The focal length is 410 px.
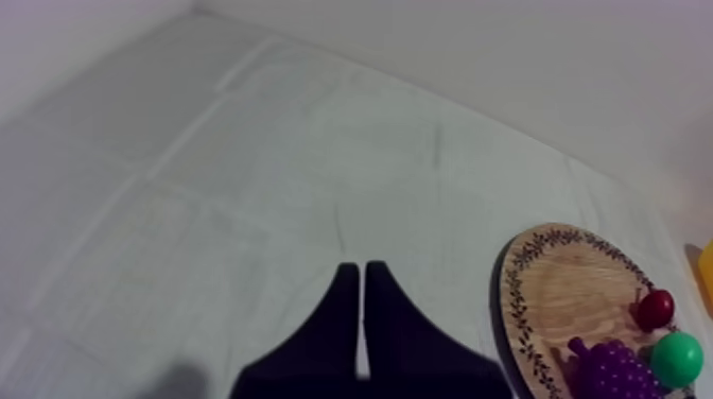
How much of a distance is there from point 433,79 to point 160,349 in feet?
1.83

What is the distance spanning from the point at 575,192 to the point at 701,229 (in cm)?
44.4

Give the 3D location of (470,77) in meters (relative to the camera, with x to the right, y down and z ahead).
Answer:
(0.184, -0.201, 0.622)

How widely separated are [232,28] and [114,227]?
449 mm

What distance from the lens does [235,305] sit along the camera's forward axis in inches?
11.90

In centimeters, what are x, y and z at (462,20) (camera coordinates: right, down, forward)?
(16.2, -28.0, 57.2)

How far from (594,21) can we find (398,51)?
32.4 centimetres

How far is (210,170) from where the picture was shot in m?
0.40

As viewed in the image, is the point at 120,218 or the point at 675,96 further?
the point at 675,96

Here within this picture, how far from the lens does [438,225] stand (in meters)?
0.43

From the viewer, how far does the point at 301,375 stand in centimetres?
6.6

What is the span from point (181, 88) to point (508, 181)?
0.45 meters

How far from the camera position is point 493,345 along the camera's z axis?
0.33 m

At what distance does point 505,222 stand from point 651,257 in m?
0.30

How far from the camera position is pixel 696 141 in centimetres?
57.3

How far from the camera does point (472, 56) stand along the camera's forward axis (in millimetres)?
600

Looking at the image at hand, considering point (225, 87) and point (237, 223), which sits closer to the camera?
point (237, 223)

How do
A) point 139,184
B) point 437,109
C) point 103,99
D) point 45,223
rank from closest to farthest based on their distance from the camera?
1. point 45,223
2. point 139,184
3. point 103,99
4. point 437,109

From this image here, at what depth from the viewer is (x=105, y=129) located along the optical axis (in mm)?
397

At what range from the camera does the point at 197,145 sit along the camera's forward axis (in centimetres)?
41.9

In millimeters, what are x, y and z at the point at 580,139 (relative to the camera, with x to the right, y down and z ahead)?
(388, -110, 628)

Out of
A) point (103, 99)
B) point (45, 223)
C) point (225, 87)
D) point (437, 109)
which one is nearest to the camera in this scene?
point (45, 223)
